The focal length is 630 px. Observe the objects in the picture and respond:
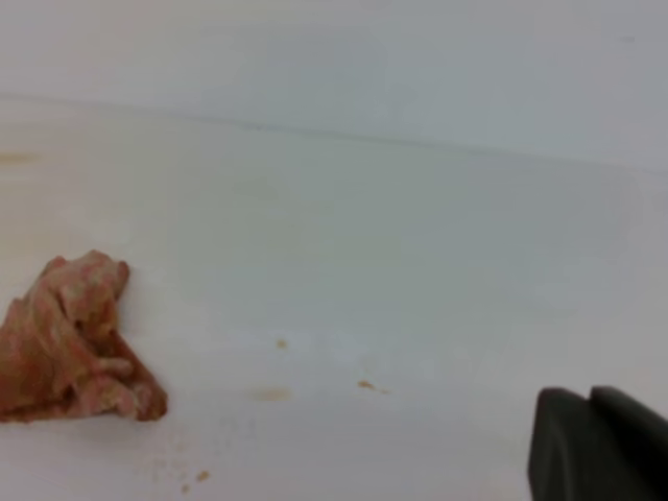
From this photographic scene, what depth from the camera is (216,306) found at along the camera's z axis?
15.25 inches

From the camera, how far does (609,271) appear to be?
18.73 inches

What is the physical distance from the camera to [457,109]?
611 millimetres

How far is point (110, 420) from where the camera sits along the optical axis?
309mm

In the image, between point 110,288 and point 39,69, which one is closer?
point 110,288

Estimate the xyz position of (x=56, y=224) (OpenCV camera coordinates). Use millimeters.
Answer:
(-185, -31, 445)

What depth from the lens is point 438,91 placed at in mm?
601

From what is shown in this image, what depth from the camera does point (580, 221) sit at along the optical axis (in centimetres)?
53.1

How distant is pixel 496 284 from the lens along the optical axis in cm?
44.1

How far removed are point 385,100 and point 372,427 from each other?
1.230ft

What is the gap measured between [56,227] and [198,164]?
5.36 inches

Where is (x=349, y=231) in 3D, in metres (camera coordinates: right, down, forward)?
(0.020, -0.028, 0.475)

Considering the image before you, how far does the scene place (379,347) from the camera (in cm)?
37.4

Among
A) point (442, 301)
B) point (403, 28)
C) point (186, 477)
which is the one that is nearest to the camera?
point (186, 477)

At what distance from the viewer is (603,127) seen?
0.620 metres

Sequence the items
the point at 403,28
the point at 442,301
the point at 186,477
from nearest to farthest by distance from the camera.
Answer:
the point at 186,477 < the point at 442,301 < the point at 403,28

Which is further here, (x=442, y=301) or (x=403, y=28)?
(x=403, y=28)

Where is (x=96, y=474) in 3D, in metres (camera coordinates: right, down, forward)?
(-0.100, 0.091, 0.284)

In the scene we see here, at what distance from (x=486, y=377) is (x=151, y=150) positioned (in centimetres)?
34.3

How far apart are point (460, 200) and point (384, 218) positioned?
7.9 centimetres

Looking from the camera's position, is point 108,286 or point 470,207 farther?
point 470,207

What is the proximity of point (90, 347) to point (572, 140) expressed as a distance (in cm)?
50.2

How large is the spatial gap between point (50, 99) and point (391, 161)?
326 mm
